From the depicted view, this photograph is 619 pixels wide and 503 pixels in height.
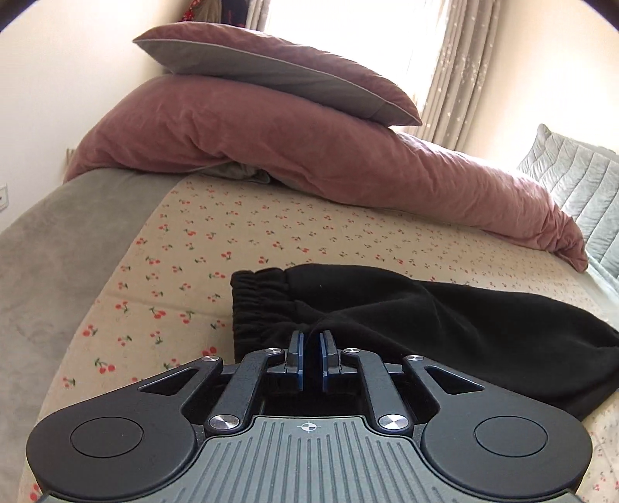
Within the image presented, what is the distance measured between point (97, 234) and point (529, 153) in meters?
2.259

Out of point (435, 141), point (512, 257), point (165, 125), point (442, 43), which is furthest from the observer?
point (435, 141)

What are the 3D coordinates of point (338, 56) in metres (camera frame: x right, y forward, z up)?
(0.061, 0.504, 0.458)

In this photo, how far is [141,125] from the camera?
0.430m

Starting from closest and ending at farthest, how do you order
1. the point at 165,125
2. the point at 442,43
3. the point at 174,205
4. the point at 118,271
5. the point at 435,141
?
the point at 118,271 < the point at 174,205 < the point at 165,125 < the point at 442,43 < the point at 435,141

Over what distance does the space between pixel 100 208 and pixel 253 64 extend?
418 mm

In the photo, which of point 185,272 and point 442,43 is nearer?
point 185,272

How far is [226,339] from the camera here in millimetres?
241

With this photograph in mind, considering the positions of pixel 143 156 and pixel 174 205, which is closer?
pixel 174 205

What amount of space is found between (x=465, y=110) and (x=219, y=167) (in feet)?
8.297

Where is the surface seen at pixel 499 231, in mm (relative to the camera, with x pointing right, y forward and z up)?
(559, 721, 108)

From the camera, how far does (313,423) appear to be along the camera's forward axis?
2.38 inches

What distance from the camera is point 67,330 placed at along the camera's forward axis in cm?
18.0

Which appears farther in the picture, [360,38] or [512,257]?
[360,38]

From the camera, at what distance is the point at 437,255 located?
1.652 feet

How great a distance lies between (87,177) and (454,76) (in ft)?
8.910

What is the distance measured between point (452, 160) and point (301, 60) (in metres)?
0.418

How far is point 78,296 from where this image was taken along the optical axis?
0.700ft

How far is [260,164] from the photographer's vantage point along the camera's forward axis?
0.507 m

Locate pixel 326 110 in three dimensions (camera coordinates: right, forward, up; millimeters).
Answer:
(34, 526, 320)

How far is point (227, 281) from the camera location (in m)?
0.306

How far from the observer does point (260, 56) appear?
46.9 cm

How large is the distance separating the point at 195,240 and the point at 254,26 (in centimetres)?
220.9
